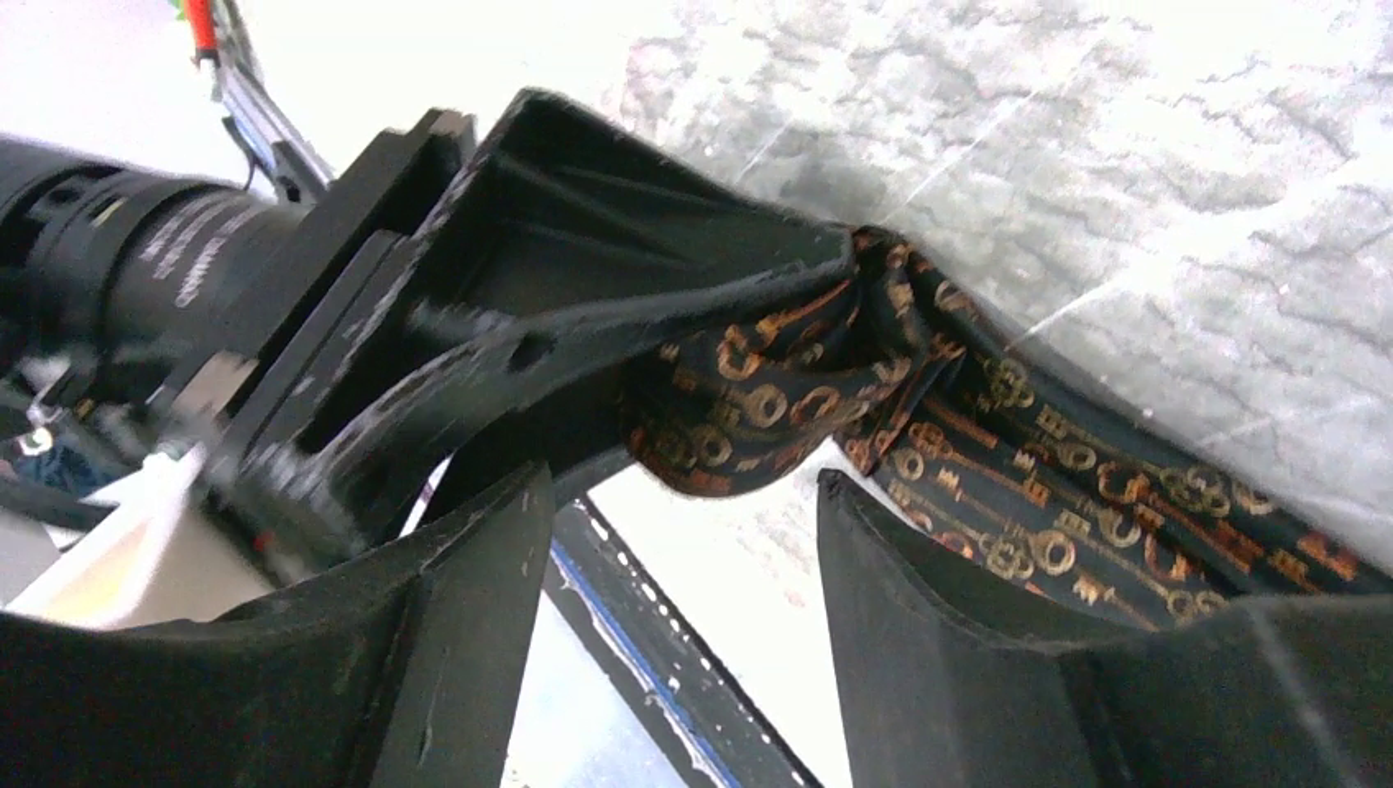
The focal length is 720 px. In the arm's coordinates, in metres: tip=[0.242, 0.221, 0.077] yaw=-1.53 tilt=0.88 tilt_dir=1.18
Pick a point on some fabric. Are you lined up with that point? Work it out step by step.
Fabric: pixel (1022, 475)
Where the gripper would land, going straight down: (878, 373)
Gap right in the image ≈ 0.044 m
Gap up in the image ≈ -0.007 m
Image right, in the arm's axes = (cos(yaw), sin(yaw)) = (cos(-1.53), sin(-1.53)) = (0.041, -0.999)
Image up, in the arm's axes = (-sin(yaw), cos(yaw)) = (0.999, 0.041)
Move = gap right × image right + gap up × image up = 0.044 × (0.041, -0.999) + (-0.007) × (0.999, 0.041) = (-0.005, -0.044) m
New position = tip + move = (0.242, 0.221) + (-0.005, -0.044) = (0.237, 0.177) m
Length of the move = √((-0.005)² + (-0.044)²) = 0.044 m
Lined up (within 0.02 m)? 0.044 ≥ 0.02, so no
